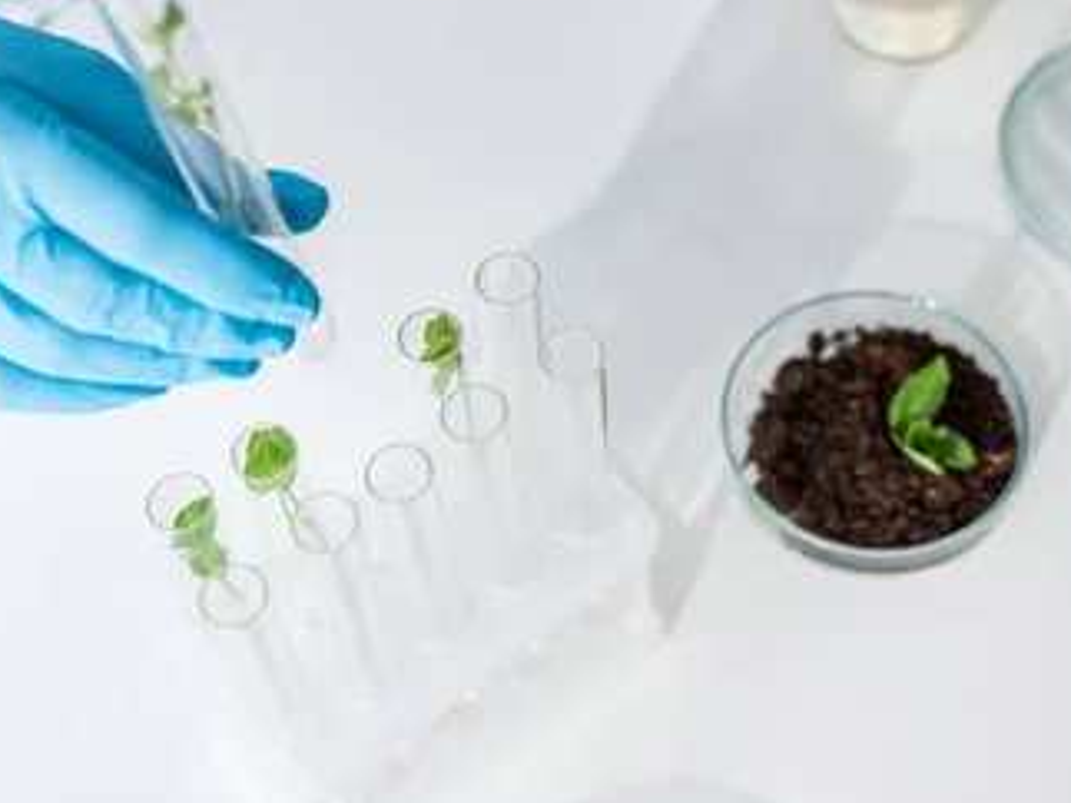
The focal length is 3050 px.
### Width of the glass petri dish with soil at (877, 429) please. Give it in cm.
about 8.8 cm

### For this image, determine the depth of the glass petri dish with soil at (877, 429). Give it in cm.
about 87.0 cm

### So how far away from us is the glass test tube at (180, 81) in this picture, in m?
about 0.804 m

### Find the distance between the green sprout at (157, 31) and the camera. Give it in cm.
about 79.9 cm

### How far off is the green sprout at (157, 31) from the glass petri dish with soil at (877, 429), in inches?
about 9.4 in

